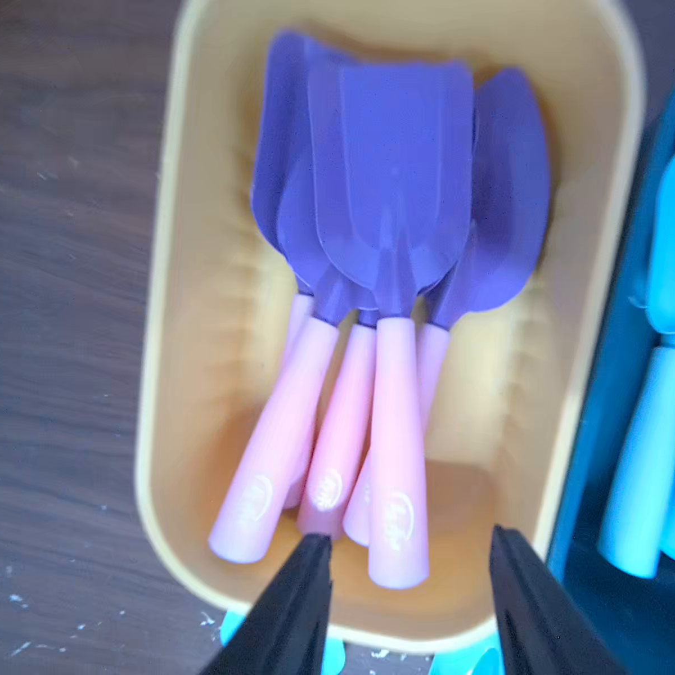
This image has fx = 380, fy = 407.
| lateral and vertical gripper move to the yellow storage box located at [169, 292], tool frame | 9.5 cm left / 3.6 cm up |
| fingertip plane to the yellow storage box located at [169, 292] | 7.9 cm |
